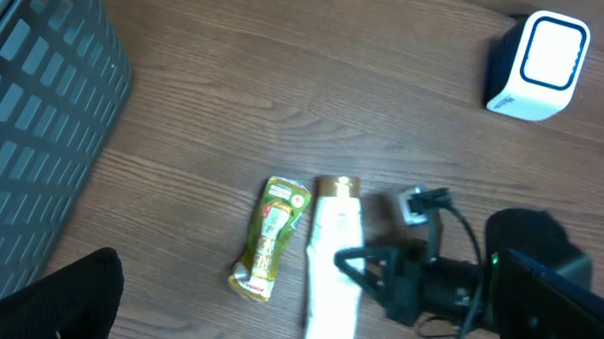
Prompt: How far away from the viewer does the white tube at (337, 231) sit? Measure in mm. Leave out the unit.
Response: 408

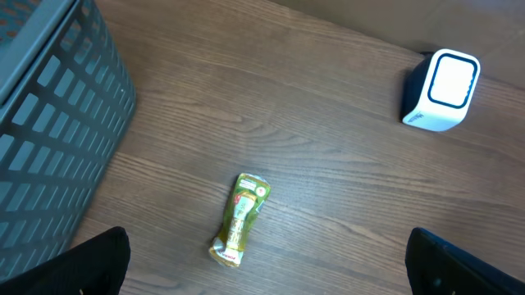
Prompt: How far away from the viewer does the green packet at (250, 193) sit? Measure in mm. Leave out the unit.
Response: 397

